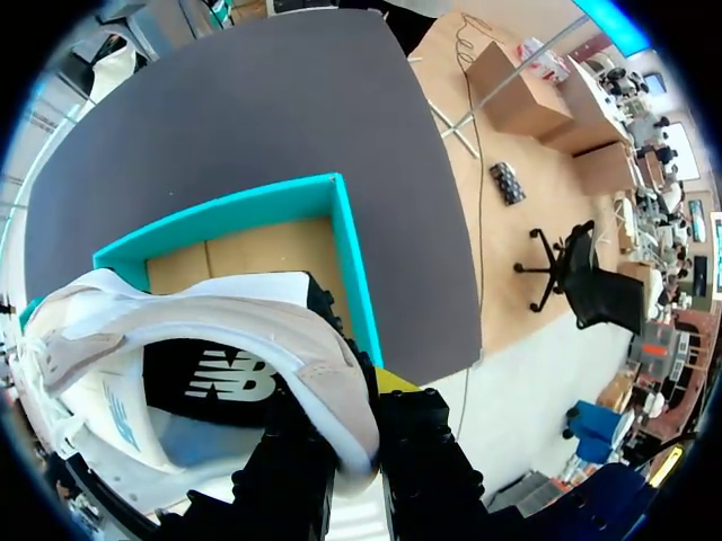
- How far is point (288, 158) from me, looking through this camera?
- 35.0 cm.
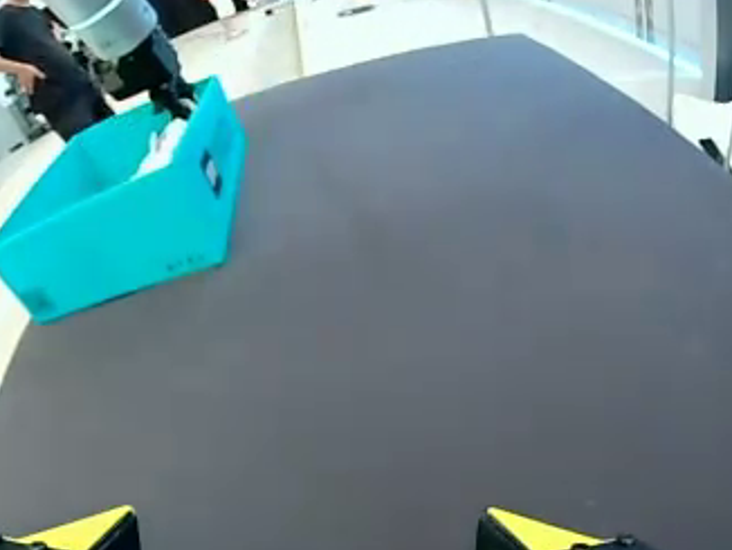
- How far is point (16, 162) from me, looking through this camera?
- 510.6 cm.
